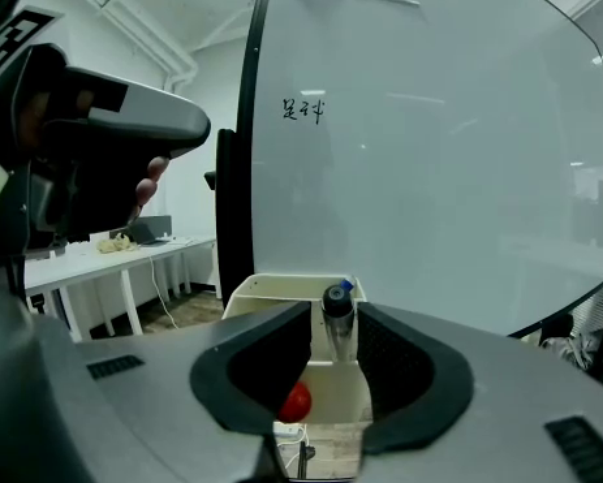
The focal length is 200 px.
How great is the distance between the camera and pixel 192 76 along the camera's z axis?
188.7 cm

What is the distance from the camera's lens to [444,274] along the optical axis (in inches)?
8.33

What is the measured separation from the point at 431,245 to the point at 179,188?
2839 millimetres

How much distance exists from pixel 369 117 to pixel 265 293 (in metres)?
0.227

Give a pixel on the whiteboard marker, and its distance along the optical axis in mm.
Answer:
[337, 303], 105 mm

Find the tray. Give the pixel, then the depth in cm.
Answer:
[257, 289], 21.5 cm

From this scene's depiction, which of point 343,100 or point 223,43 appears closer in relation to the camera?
point 343,100

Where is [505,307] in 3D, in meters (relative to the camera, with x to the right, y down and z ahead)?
(0.316, 0.122, 0.212)

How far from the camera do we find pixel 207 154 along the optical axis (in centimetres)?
222.6

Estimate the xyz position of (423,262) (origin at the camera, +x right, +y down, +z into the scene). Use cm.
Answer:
(14.6, 2.9, 21.1)

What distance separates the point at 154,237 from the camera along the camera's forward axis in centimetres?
200.8

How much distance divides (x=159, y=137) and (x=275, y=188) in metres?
0.127

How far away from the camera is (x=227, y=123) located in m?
2.125

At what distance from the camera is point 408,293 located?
220mm

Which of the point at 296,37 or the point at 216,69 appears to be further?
the point at 216,69

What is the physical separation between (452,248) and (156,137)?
0.307 metres

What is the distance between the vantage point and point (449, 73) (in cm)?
15.7

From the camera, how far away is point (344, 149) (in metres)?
0.196
